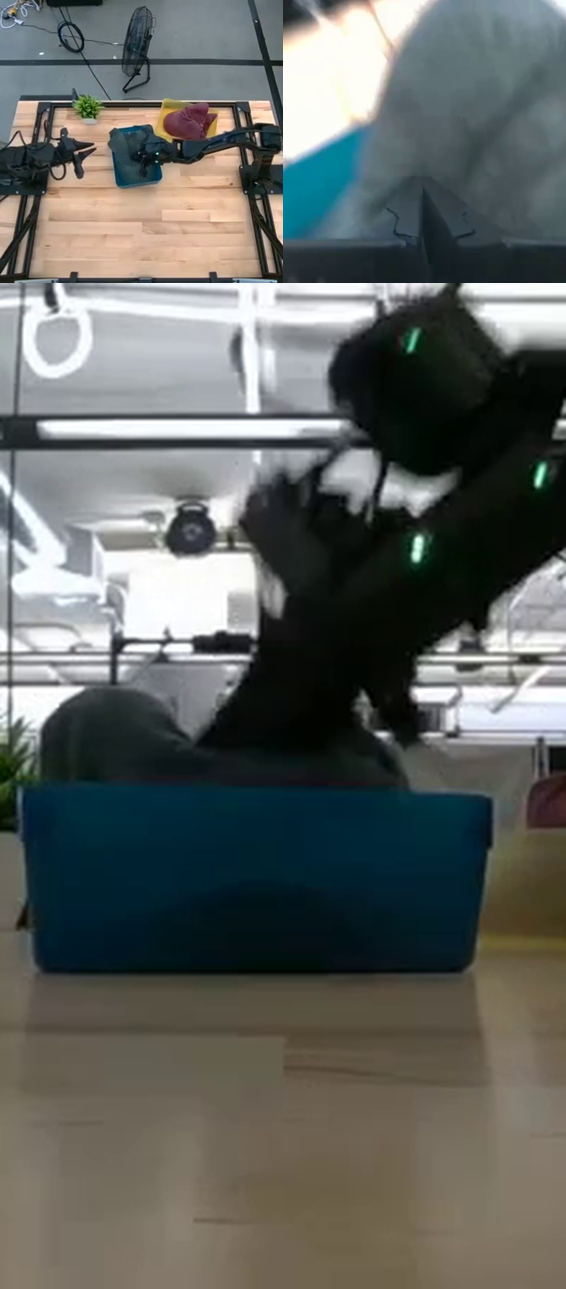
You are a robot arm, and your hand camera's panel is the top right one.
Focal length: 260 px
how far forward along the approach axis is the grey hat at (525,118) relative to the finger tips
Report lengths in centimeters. 2.0 cm
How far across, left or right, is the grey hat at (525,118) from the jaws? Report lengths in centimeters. Right 4.9 cm
